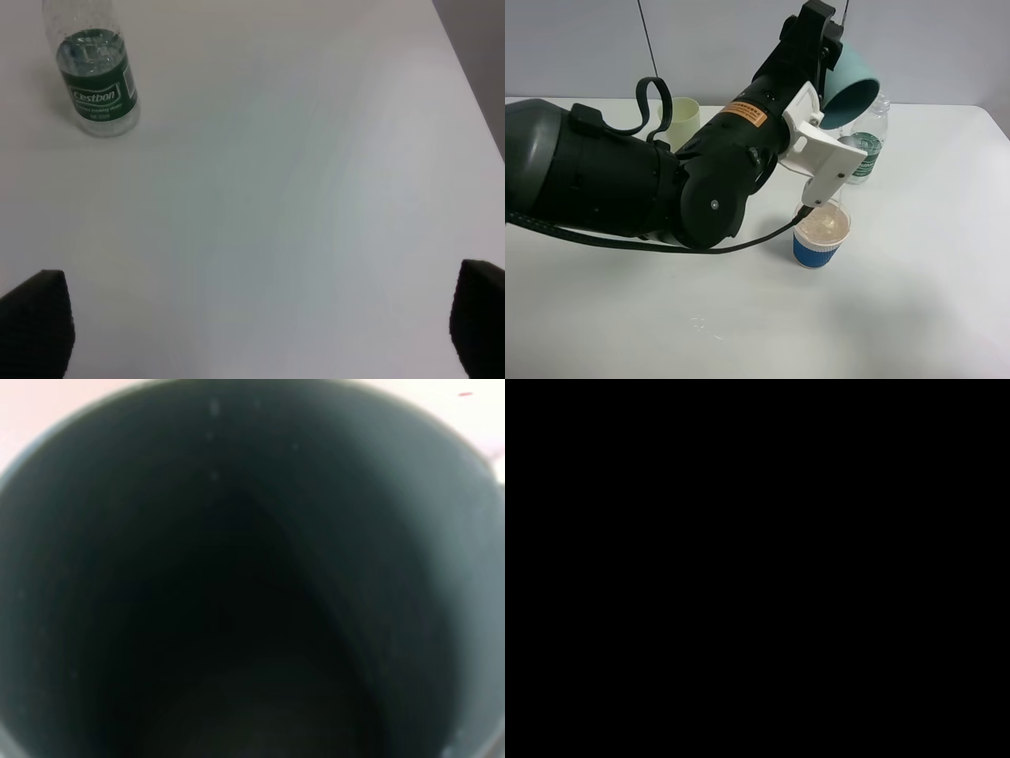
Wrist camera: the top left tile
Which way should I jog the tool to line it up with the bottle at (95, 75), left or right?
Left, no doubt.
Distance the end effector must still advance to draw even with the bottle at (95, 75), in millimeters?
289 millimeters in the pointing direction.
